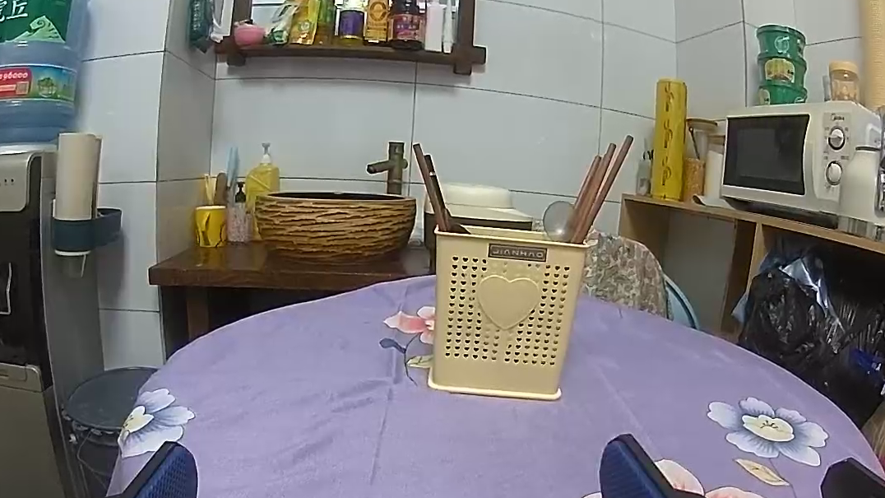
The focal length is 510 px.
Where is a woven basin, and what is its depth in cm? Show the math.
Position in the image: (335, 225)
Edge pixels: (333, 261), (334, 194)
Apparent size = √((334 − 333)² + (261 − 194)²) = 67 px
Actual size ≈ 14.3 cm
Distance from the camera = focal length × actual size ÷ apparent size = 510 × 14.3 ÷ 67 = 108.9 cm
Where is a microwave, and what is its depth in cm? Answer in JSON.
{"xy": [790, 159], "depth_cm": 84.4}
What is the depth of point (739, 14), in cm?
102.8
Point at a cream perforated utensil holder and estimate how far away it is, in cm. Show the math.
Position in the image: (505, 313)
Edge pixels: (435, 306), (573, 319)
Apparent size = √((573 − 435)² + (319 − 306)²) = 139 px
Actual size ≈ 13.0 cm
Distance from the camera = focal length × actual size ÷ apparent size = 510 × 13.0 ÷ 139 = 47.7 cm
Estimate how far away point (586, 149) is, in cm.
145.5
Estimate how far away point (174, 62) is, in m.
1.002
